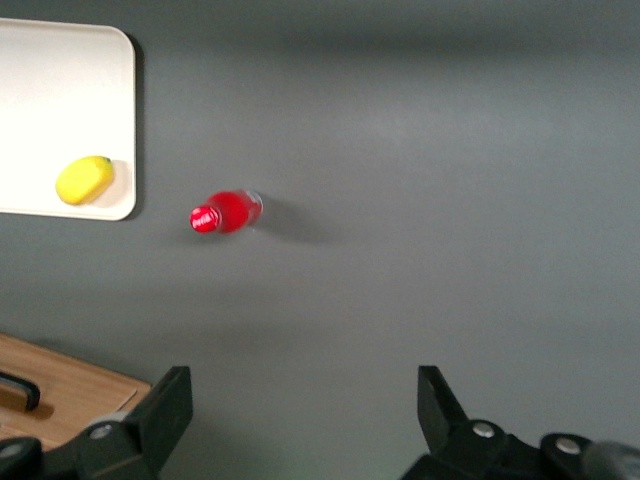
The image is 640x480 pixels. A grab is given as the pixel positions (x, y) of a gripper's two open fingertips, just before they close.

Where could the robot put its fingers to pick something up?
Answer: [[211, 192], [228, 238]]

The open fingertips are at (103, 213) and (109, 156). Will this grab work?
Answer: No

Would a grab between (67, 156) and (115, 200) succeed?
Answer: Yes

